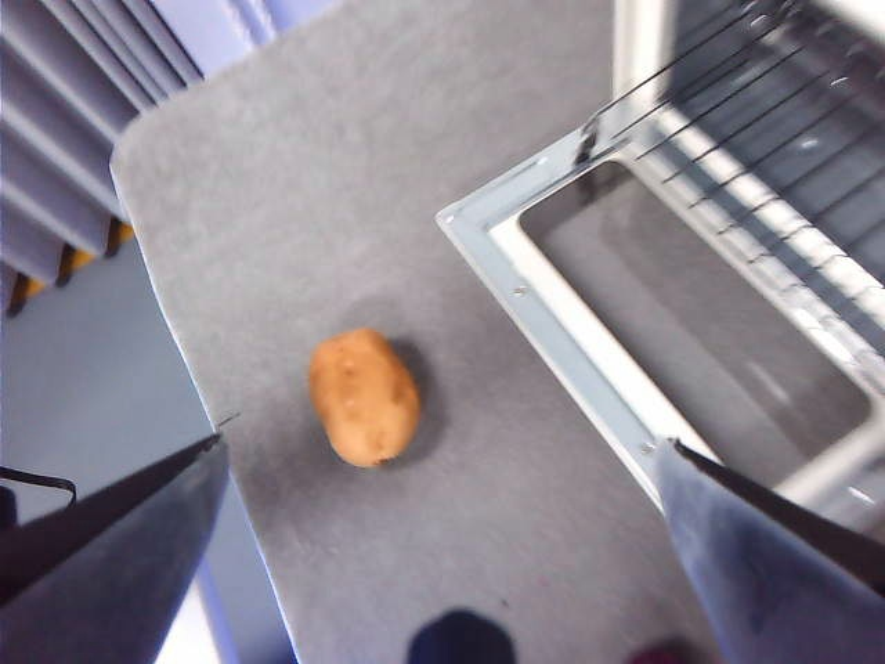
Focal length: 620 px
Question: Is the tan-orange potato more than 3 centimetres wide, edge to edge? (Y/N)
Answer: Y

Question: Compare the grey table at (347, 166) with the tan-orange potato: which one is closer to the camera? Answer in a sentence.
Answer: The closer one is the tan-orange potato.

